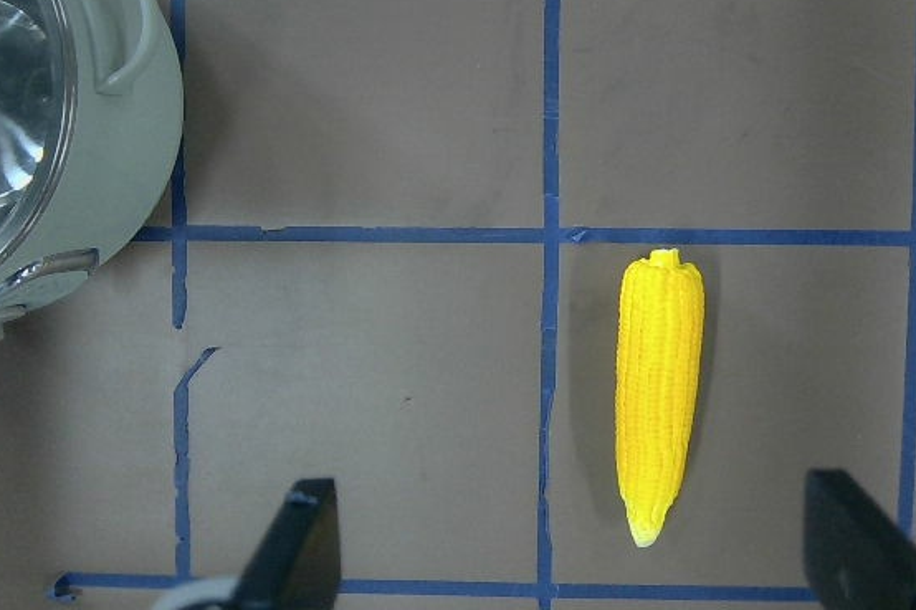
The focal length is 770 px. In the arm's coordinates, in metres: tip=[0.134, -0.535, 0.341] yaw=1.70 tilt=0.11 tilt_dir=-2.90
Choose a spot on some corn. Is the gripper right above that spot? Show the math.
Corn: at (662, 291)
Spot straight below the gripper: (540, 308)
Offset right in the image ≈ 0.073 m
Offset up in the image ≈ 0.015 m
Image right, in the arm's axes = (cos(yaw), sin(yaw)) = (cos(1.70), sin(1.70)) = (-0.129, 0.992)
Image up, in the arm's axes = (-sin(yaw), cos(yaw)) = (-0.992, -0.129)
Move = offset right * image right + offset up * image up = 0.073 * (-0.129, 0.992) + 0.015 * (-0.992, -0.129) = (-0.024, 0.070) m
Target = tip + move = (0.134, -0.535) + (-0.024, 0.070) = (0.110, -0.465) m
Distance to move = sqrt((-0.024)^2 + 0.070^2) = 0.074 m
Lined up (within 0.02 m)? 0.074 >= 0.02, so no
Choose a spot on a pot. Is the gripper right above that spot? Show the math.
Pot: at (78, 63)
Spot straight below the gripper: (540, 308)
Offset right in the image ≈ -0.220 m
Offset up in the image ≈ 0.138 m
Image right, in the arm's axes = (cos(yaw), sin(yaw)) = (cos(1.70), sin(1.70)) = (-0.129, 0.992)
Image up, in the arm's axes = (-sin(yaw), cos(yaw)) = (-0.992, -0.129)
Move = offset right * image right + offset up * image up = -0.220 * (-0.129, 0.992) + 0.138 * (-0.992, -0.129) = (-0.109, -0.236) m
Target = tip + move = (0.134, -0.535) + (-0.109, -0.236) = (0.025, -0.771) m
Distance to move = sqrt((-0.109)^2 + (-0.236)^2) = 0.260 m
Lined up (within 0.02 m)? 0.260 >= 0.02, so no
